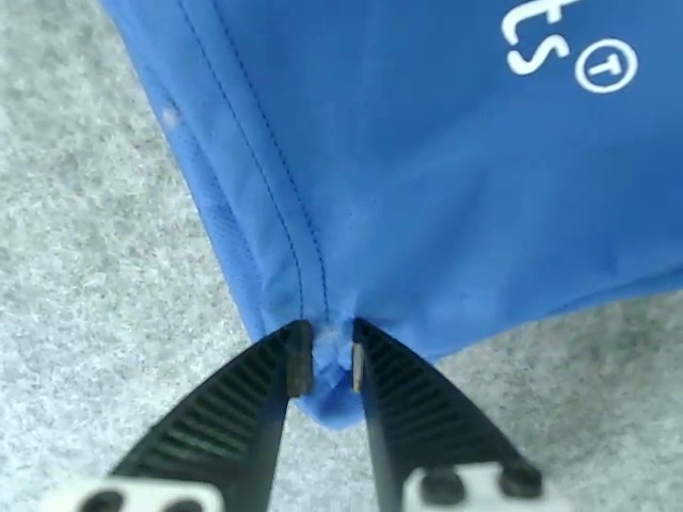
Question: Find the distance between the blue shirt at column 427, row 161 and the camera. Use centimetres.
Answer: That's 11.6cm.

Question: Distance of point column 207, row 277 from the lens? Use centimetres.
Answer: Around 13.3cm.

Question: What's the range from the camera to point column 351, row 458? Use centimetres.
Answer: Approximately 17.0cm.

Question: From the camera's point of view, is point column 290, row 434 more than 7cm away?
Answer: yep

